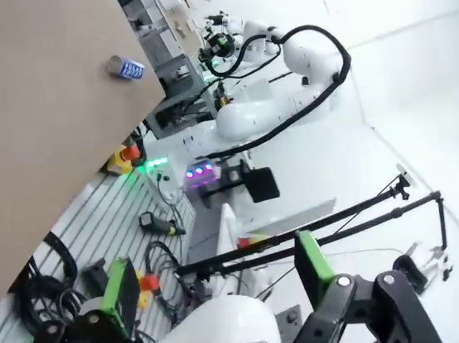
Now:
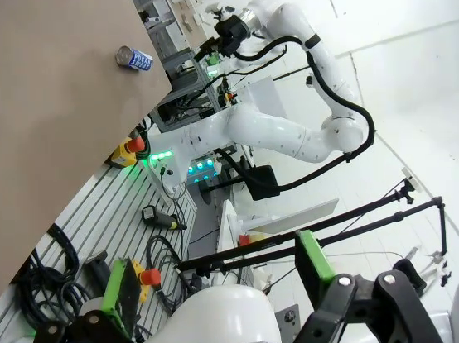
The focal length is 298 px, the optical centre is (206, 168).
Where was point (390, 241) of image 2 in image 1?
[390, 238]
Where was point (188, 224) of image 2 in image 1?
[187, 229]
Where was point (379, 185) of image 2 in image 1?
[375, 182]
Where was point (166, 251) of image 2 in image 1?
[165, 257]
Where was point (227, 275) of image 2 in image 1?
[227, 278]
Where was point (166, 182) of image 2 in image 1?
[162, 188]
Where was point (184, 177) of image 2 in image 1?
[181, 182]
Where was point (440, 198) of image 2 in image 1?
[438, 193]
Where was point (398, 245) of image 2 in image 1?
[398, 241]
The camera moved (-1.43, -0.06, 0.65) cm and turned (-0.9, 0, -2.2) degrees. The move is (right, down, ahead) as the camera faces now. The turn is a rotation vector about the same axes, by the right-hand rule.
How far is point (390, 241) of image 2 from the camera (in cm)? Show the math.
Match in image 1: (390, 238)
Lens distortion: too large to triangulate
Estimated depth ≈ 262.2 cm
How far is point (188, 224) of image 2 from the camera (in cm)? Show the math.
Match in image 1: (187, 229)
Lens distortion: small
Corrected for the turn = (187, 229) rotated by (0.9, 0, 2.2) degrees = (185, 223)
Parallax in x = 185 - 188 = -3 px, too small to triangulate
Estimated depth ≈ 117.7 cm
